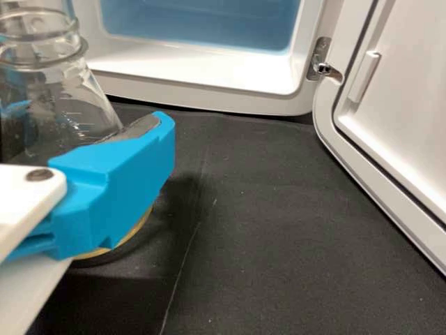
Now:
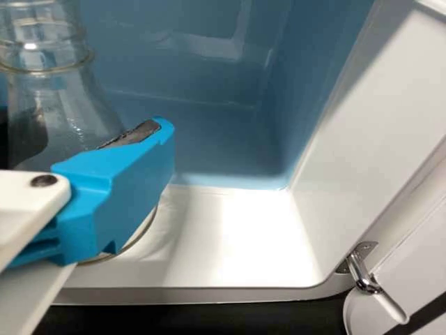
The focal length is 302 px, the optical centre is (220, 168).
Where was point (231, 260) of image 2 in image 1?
[233, 78]
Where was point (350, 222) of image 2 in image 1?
[313, 28]
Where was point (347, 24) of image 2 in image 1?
out of view
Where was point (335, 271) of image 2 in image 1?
[306, 75]
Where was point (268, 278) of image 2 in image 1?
[257, 87]
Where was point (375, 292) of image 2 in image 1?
[328, 74]
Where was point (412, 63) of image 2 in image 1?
out of view
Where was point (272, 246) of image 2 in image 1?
[266, 76]
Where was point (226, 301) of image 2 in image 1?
[227, 107]
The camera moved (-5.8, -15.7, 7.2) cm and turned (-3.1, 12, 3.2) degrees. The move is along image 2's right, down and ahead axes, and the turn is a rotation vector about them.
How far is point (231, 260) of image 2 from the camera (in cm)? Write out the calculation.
In image 1: (233, 78)
Lens distortion: small
Without the rotation = (233, 78) rotated by (3.1, -12, -3.2) degrees = (163, 60)
Parallax in y = 60 - 260 = -200 px
Pixels from centre = 60 - 168 = -108 px
Depth = (focal length * move down - pixels from centre * move ahead) / parallax = (302 * (-15.7) - (-108) * 7.2) / (-200) = (-4741.4 - (-777.6)) / (-200) = -3963.8 / (-200) = 19.8 cm
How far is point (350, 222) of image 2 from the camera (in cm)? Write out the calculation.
In image 1: (313, 28)
Lens distortion: small
Without the rotation = (313, 28) rotated by (3.1, -12, -3.2) degrees = (240, 10)
Parallax in y = 10 - 222 = -212 px
Pixels from centre = 10 - 168 = -158 px
Depth = (focal length * move down - pixels from centre * move ahead) / parallax = (302 * (-15.7) - (-158) * 7.2) / (-212) = (-4741.4 - (-1137.6)) / (-212) = -3603.8 / (-212) = 17.0 cm
